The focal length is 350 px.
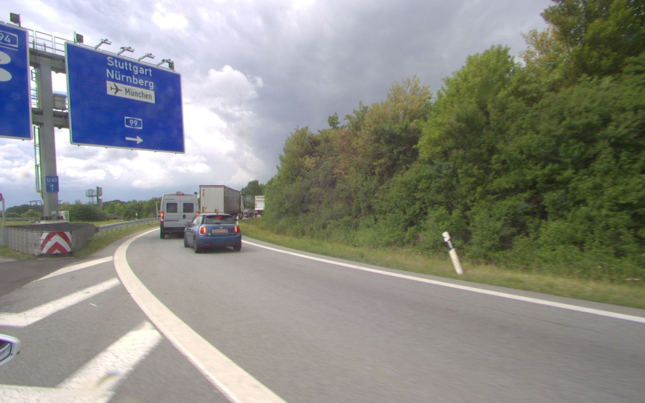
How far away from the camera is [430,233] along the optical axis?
12.4 m

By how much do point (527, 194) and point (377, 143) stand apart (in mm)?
8954

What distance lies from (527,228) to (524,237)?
1279 millimetres

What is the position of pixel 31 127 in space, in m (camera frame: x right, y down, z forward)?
(-15.45, -3.77, 19.01)

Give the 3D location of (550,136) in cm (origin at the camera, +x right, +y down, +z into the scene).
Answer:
(660, -180, 997)

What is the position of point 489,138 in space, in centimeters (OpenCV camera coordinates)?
(564, -204, 1166)

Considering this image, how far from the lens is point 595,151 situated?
9.07 meters

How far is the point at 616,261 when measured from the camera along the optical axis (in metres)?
8.11

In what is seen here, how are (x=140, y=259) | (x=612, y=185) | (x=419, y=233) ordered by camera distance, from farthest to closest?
(x=419, y=233) > (x=140, y=259) > (x=612, y=185)

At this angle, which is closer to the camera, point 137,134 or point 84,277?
point 84,277

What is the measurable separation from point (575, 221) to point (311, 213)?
1581 centimetres

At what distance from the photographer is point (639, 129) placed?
27.7ft

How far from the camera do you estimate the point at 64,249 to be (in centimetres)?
1173

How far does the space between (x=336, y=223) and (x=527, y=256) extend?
10635mm

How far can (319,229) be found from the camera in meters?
20.1

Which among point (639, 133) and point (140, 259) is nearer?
point (639, 133)

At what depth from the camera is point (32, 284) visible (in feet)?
24.0

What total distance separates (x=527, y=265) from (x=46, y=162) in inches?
932

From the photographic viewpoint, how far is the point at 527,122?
10.6 m

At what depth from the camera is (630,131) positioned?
27.8 ft

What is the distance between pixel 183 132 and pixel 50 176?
8517mm

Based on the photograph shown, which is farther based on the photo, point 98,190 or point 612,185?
point 98,190

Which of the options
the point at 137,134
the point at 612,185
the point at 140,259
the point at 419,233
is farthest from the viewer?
the point at 137,134
